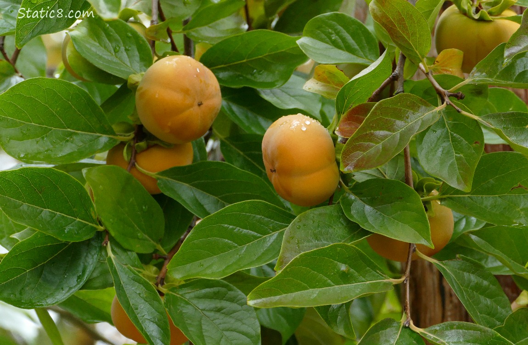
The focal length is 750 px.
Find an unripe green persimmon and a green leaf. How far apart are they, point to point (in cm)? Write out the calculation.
Unripe green persimmon: at (300, 160), depth ≈ 51.5 cm
Green leaf: at (321, 279), depth ≈ 48.1 cm
Difference in the image plane ≈ 7.8 cm
Depth difference = 51.5 - 48.1 = 3.4 cm
Distance = √(difference in the image plane² + depth difference²) = √(7.8² + 3.4²) = 8.5 cm
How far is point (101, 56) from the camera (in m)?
0.62
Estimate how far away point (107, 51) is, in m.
0.63
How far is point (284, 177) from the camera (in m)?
0.53
